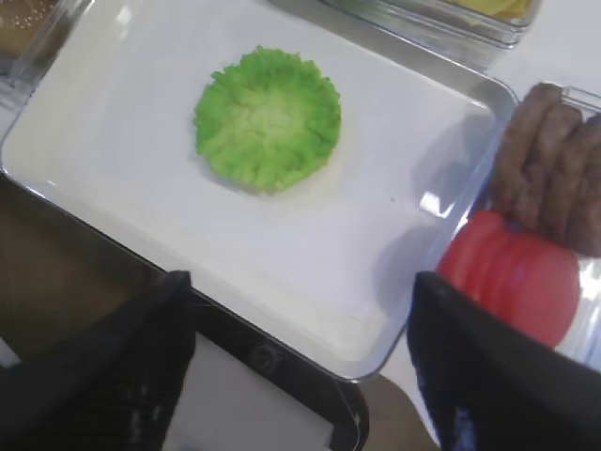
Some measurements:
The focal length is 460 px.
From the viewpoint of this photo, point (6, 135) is 385 mm away.
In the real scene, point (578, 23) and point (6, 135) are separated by 479 mm, point to point.
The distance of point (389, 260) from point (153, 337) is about 285 mm.
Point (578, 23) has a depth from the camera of 373 mm.
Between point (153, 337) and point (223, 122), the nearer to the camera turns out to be point (153, 337).
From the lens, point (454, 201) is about 361 mm away.
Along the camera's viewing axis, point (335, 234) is 369 mm out.
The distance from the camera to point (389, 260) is 360 mm.
